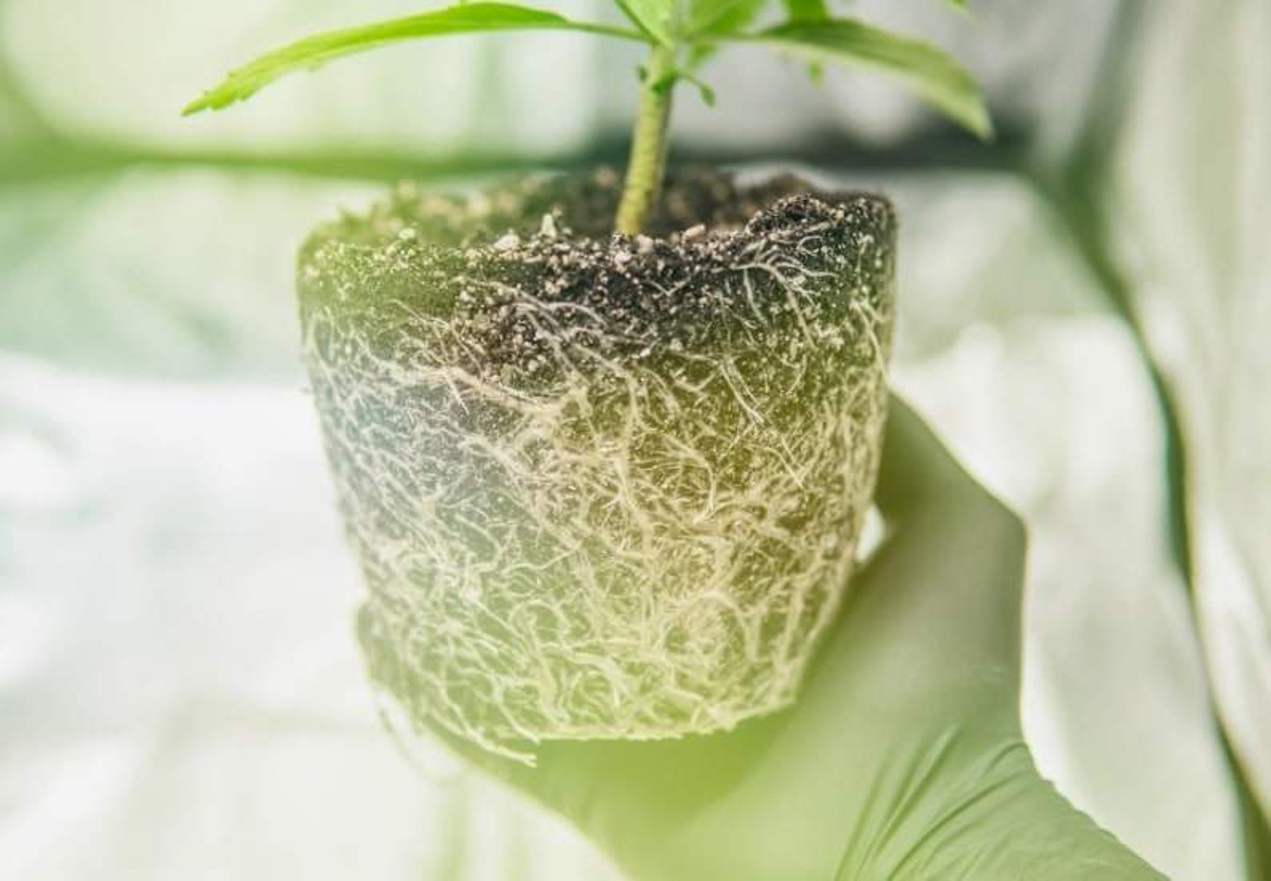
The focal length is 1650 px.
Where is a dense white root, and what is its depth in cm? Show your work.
Pixel: (605, 474)
Edges: (355, 541), (883, 402)
Span in the image = sqrt((883 - 355)**2 + (541 - 402)**2) = 546 px
Real span ~ 9.0 cm
Distance = focal length * real span / span in the image = 1650 * 9.0 / 546 = 27.2 cm
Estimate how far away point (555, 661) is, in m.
0.285
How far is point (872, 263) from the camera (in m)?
0.279
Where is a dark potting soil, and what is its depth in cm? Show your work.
Pixel: (593, 259)
Edges: (301, 274), (891, 240)
Span in the image = sqrt((891 - 301)**2 + (274 - 240)**2) = 591 px
Real span ~ 9.5 cm
Distance = focal length * real span / span in the image = 1650 * 9.5 / 591 = 26.5 cm
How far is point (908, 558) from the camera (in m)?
0.343
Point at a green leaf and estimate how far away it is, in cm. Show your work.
Pixel: (888, 58)
Edges: (734, 35), (987, 109)
Span in the image = sqrt((987 - 734)**2 + (109 - 35)**2) = 264 px
Real span ~ 4.7 cm
Distance = focal length * real span / span in the image = 1650 * 4.7 / 264 = 29.4 cm
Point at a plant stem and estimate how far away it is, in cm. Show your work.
Pixel: (648, 144)
Edges: (632, 234), (665, 47)
Span in the image = sqrt((665 - 632)**2 + (234 - 47)**2) = 190 px
Real span ~ 3.4 cm
Distance = focal length * real span / span in the image = 1650 * 3.4 / 190 = 29.5 cm
